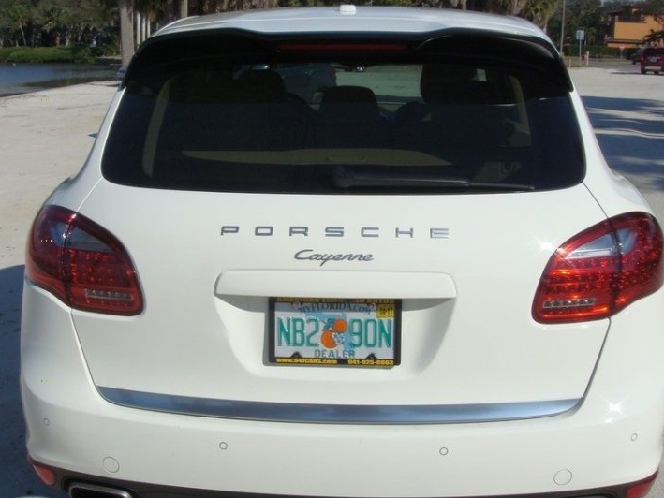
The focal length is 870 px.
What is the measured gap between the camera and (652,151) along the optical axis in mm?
12784

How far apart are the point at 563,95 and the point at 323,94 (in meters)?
0.80

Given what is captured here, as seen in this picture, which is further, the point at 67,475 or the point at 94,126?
the point at 94,126

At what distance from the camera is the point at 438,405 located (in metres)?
2.46

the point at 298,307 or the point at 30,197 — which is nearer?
the point at 298,307

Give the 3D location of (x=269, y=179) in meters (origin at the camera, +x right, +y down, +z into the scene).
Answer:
(-0.19, -0.21, 2.58)

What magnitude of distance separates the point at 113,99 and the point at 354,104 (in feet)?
2.66

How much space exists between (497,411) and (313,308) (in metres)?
0.59

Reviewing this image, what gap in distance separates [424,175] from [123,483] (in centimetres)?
126

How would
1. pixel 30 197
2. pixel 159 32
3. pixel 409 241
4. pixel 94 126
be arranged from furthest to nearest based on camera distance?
1. pixel 94 126
2. pixel 30 197
3. pixel 159 32
4. pixel 409 241

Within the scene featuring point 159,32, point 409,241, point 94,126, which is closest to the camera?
point 409,241

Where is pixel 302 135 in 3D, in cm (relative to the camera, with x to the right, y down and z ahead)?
(-10, -36, 277)

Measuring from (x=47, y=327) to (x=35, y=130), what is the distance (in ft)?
48.4

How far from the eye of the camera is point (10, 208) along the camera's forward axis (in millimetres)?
8495

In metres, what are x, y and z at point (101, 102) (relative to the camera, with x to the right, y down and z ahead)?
(-6.39, -4.07, 24.02)

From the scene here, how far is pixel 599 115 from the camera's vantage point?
19.5 meters

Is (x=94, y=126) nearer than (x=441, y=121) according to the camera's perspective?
No

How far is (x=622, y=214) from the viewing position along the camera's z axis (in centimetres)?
259

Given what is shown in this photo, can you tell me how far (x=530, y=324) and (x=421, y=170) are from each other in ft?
1.79

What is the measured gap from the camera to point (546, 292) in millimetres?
2470

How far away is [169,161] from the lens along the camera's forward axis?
268 centimetres

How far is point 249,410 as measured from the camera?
2.46m

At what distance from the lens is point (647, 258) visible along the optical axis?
2610 mm
